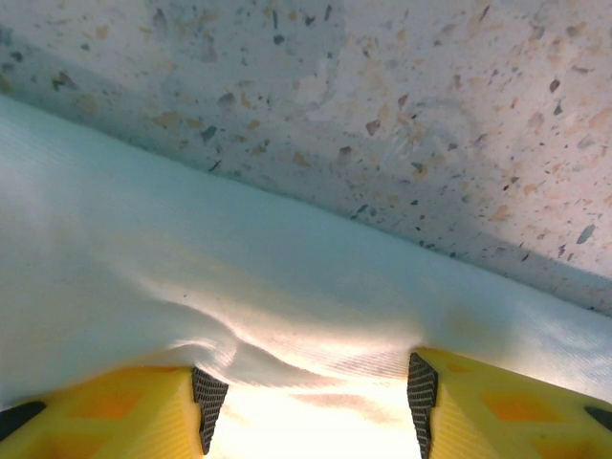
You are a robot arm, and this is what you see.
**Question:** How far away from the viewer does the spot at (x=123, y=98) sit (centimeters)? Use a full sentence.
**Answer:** The distance between the lens and the spot at (x=123, y=98) is 6 centimetres.

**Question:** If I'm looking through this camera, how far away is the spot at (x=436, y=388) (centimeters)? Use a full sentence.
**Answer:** The camera is separated from the spot at (x=436, y=388) by 7 centimetres.

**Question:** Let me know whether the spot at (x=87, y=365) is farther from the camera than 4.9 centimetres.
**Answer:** yes

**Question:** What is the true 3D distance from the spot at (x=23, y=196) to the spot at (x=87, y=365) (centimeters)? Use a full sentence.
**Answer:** As the crow flies, the spot at (x=23, y=196) to the spot at (x=87, y=365) is 4 centimetres.

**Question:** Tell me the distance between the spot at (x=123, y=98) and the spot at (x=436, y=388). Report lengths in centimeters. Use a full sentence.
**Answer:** The spot at (x=436, y=388) lies at a distance from the spot at (x=123, y=98) of about 8 centimetres.

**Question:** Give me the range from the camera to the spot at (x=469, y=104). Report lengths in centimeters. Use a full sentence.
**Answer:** The distance between the camera and the spot at (x=469, y=104) comes out to 7 centimetres.

